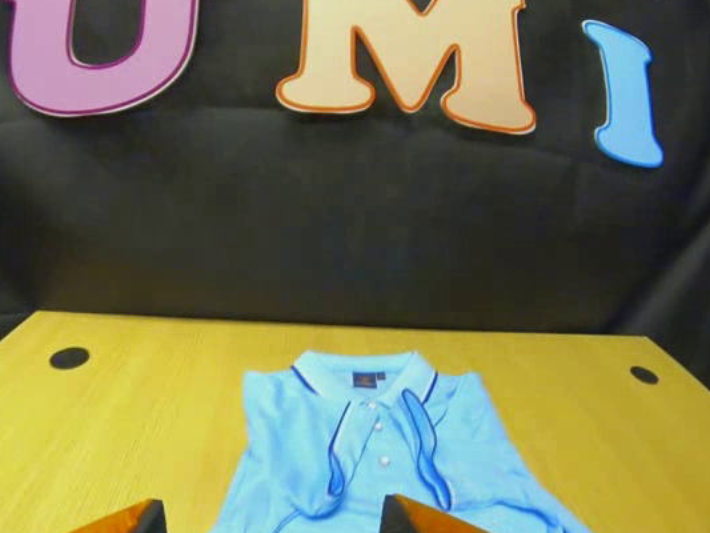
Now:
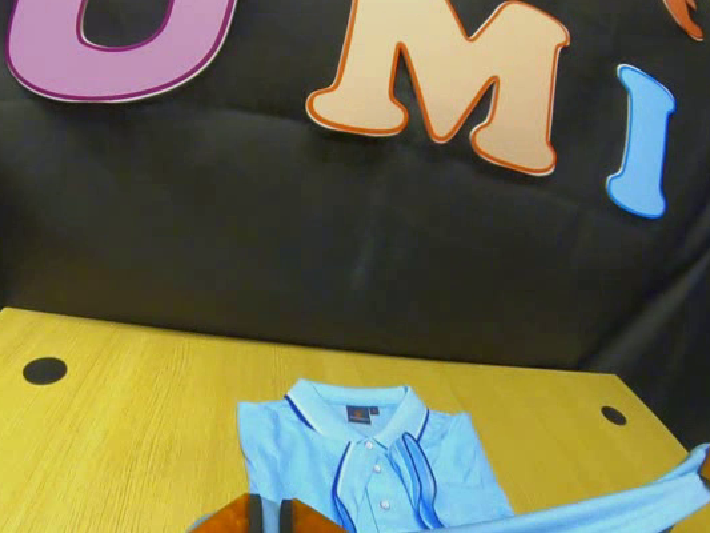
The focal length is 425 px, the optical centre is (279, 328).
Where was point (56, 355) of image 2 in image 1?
[80, 345]
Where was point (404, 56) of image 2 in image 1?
[361, 37]
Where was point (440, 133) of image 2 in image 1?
[409, 104]
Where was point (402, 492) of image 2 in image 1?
[403, 447]
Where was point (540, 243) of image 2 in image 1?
[535, 201]
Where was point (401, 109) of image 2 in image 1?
[367, 86]
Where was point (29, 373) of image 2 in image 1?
[53, 362]
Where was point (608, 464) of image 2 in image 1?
[636, 421]
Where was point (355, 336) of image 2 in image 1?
[364, 311]
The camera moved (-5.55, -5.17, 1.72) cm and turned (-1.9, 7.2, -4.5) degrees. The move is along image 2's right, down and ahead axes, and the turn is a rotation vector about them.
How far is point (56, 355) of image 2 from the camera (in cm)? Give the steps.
Match in image 1: (80, 345)
Lens distortion: too large to triangulate
Depth by eye ≈ 46.8 cm
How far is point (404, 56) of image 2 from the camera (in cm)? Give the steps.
Match in image 1: (361, 37)
Lens distortion: too large to triangulate
Depth by eye ≈ 34.9 cm
